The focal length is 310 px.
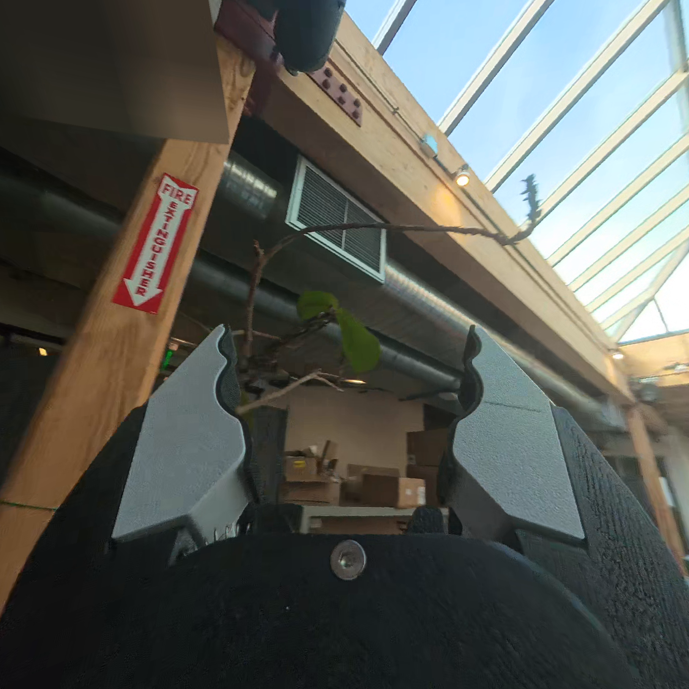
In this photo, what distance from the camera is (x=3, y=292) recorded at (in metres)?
3.350

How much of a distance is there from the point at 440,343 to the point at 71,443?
2802 mm

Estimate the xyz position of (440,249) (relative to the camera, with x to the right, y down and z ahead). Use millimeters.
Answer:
(714, -700, 2247)

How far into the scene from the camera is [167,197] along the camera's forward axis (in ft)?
3.027

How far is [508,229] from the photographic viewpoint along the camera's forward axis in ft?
9.987

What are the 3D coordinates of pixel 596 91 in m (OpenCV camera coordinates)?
(2.435, -2.439, 2.914)

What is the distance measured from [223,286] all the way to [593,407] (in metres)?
5.636

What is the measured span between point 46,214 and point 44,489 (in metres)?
1.965

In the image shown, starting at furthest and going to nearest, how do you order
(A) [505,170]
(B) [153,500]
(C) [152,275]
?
(A) [505,170]
(C) [152,275]
(B) [153,500]

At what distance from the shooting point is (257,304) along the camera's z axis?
8.385 ft

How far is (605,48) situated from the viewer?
8.885 feet

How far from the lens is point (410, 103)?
2291 millimetres

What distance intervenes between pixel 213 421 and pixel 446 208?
2466 millimetres

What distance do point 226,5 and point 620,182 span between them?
4.601 m

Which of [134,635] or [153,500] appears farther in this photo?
[153,500]

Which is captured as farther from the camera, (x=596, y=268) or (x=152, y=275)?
(x=596, y=268)

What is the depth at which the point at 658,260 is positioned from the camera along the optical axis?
15.193ft

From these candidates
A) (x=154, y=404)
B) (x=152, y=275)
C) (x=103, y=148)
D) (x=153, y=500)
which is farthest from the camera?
(x=103, y=148)

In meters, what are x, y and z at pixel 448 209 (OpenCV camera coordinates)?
(0.769, -0.991, 2.231)

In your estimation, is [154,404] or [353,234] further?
[353,234]

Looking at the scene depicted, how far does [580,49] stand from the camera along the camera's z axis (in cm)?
266.7

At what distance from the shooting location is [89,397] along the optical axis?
68.7cm

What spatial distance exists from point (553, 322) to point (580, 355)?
0.866m
